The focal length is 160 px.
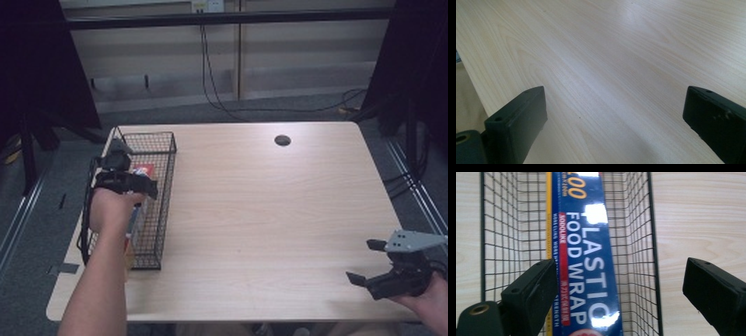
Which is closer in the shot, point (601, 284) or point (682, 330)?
point (601, 284)

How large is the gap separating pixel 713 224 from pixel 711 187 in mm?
61

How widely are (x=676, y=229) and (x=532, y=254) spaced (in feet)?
0.678

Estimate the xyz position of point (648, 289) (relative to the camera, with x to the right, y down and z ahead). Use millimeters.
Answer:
(69, 51, 227)

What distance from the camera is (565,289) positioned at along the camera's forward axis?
4.60 inches

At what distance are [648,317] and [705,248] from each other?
13.5cm

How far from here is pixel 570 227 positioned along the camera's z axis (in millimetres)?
129

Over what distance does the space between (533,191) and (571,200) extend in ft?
0.366

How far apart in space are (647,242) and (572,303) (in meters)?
0.154

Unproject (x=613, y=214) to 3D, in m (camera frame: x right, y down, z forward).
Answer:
(0.018, -0.056, 0.228)

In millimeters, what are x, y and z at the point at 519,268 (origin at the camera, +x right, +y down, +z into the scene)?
(-105, 19, 206)

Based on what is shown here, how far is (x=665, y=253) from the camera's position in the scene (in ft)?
0.764

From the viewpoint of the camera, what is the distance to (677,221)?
23.8 centimetres

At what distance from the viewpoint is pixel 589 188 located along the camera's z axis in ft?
0.460

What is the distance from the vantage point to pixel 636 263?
0.742 feet

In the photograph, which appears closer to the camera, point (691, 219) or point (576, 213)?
point (576, 213)

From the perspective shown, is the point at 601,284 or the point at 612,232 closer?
the point at 601,284

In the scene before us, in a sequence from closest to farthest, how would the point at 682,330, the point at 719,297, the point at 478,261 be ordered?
the point at 719,297 → the point at 478,261 → the point at 682,330

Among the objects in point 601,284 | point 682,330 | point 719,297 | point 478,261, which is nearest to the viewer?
point 719,297

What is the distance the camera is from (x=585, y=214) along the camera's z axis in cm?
13.3

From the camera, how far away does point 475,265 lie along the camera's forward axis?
0.202 metres

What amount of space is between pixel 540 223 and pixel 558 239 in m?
0.103

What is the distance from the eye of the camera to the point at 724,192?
251 mm
